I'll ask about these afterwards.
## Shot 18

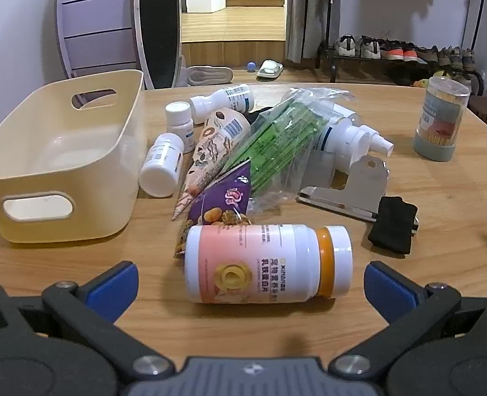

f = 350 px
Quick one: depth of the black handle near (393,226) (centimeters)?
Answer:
23.8 cm.
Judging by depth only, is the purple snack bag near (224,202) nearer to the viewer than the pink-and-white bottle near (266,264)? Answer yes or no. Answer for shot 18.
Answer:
No.
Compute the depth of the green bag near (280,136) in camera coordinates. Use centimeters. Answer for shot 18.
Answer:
26.3 cm.
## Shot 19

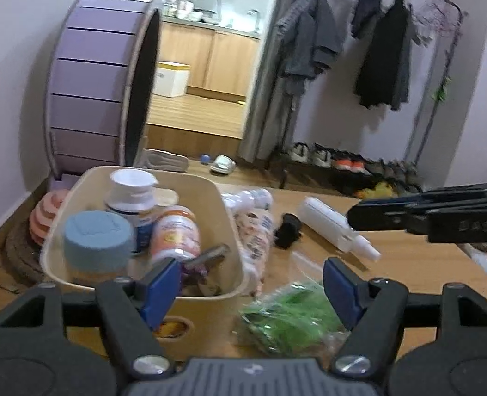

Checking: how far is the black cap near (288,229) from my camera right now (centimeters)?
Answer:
40.7 cm.
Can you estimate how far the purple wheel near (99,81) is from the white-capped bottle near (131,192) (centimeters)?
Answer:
82.3 cm.
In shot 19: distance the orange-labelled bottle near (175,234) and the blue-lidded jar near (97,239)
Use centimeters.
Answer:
9.6 cm.
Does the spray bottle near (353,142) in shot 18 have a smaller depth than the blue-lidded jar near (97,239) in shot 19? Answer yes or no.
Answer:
No.
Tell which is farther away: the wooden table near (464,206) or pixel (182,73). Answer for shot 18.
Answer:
Pixel (182,73).
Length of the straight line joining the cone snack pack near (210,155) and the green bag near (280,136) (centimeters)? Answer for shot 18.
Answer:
6.6 cm.
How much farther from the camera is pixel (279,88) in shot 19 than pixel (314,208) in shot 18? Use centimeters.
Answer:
169.8 cm.
